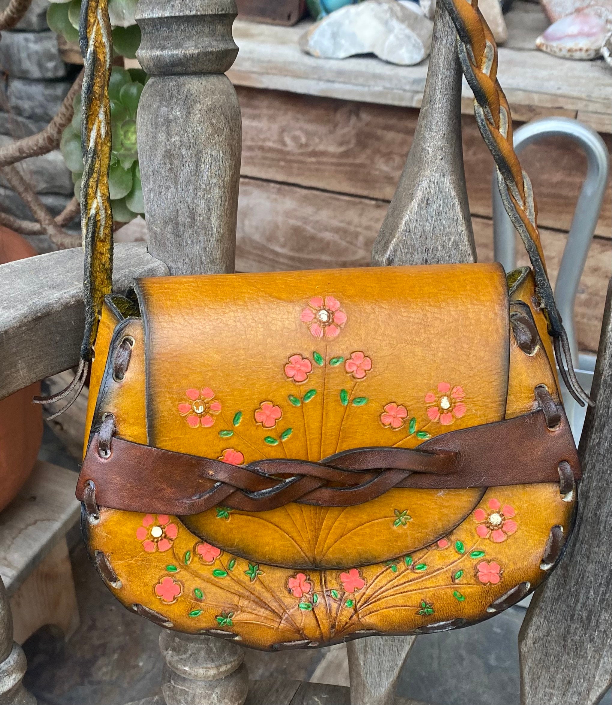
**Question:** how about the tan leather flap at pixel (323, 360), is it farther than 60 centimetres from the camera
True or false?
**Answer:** false

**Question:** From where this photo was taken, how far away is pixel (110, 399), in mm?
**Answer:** 430 millimetres

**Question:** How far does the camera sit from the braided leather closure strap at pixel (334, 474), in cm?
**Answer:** 42.9 centimetres

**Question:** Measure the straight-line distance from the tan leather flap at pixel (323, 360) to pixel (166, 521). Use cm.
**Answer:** 10.1 centimetres

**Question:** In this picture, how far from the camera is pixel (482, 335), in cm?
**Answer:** 43.5 centimetres

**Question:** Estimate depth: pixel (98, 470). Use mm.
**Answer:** 426 millimetres

